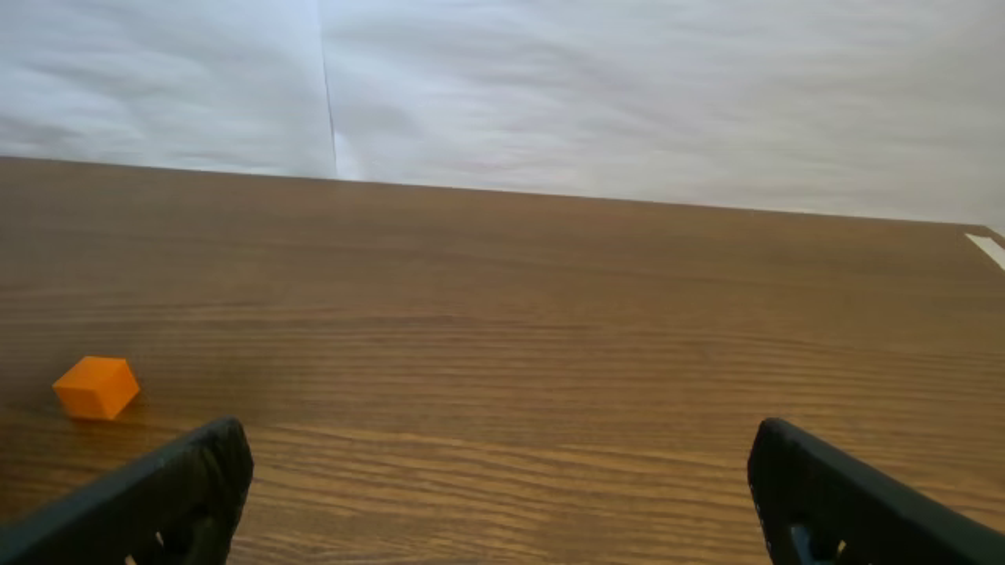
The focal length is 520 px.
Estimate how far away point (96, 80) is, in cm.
58.9
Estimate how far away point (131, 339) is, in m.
0.374
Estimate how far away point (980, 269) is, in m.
0.544
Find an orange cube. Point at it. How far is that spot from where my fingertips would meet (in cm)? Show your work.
Where the fingertips would meet: pixel (501, 446), depth ≈ 9.9 cm
Orange cube: pixel (96, 390), depth ≈ 29.9 cm
Ahead = object depth − fingertip depth = 29.9 − 9.9 = 20.0 cm
Right of the fingertips ≈ -23.7 cm
Down from the fingertips ≈ 2.9 cm
Straight-line distance = √(ahead² + right² + down²) = √(20.0² + (-23.7)² + 2.9²) = 31.1 cm
